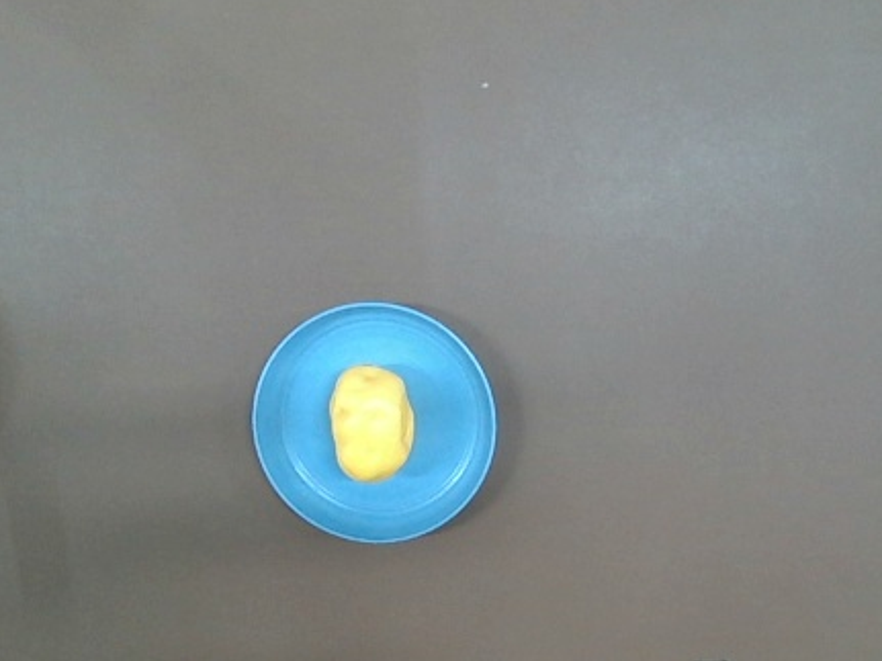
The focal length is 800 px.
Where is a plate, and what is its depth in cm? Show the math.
Position in the image: (451, 455)
Opposite edges: (252, 423), (496, 423)
Size in the image = 496 - 252 = 244 px
Physical size ≈ 19.8 cm
Distance from the camera = focal length · physical size / size in the image = 800 · 19.8 / 244 = 64.9 cm
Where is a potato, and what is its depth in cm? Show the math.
Position in the image: (373, 422)
Opposite edges: (372, 367), (372, 481)
Size in the image = 481 - 367 = 114 px
Physical size ≈ 8.9 cm
Distance from the camera = focal length · physical size / size in the image = 800 · 8.9 / 114 = 62.5 cm
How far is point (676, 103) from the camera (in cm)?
61.8
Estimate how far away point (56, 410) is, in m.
0.667
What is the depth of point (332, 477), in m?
0.660
